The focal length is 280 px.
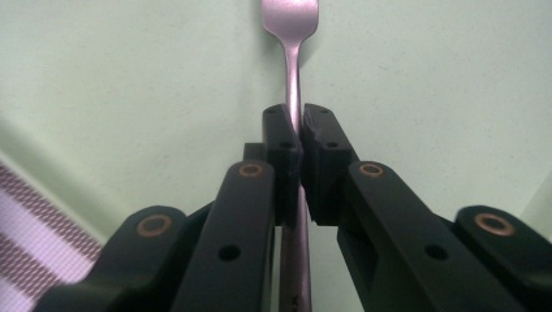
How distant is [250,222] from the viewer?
0.202ft

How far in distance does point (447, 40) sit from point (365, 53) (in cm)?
4.7

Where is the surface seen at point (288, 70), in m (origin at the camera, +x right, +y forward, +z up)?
(0.005, 0.124, 0.038)

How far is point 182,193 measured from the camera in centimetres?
11.6

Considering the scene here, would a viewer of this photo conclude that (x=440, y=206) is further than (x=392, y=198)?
Yes

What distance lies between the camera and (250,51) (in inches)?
4.90

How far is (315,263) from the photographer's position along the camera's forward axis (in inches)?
4.87

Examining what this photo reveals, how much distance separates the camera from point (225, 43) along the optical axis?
0.404 ft

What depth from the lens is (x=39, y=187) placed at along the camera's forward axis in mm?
108

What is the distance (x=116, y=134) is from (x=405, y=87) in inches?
5.17

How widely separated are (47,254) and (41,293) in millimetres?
14

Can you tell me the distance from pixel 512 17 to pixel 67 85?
0.220 m

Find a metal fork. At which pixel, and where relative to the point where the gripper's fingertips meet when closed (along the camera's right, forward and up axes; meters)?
(290, 44), offset (0.002, 0.016, 0.044)

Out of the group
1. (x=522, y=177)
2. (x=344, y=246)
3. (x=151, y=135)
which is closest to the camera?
(x=344, y=246)

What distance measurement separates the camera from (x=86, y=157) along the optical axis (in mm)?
111

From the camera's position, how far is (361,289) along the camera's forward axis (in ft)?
0.236

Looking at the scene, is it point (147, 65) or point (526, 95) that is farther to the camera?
point (526, 95)

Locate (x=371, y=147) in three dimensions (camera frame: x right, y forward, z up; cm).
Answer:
(4.4, 13.1, 0.4)
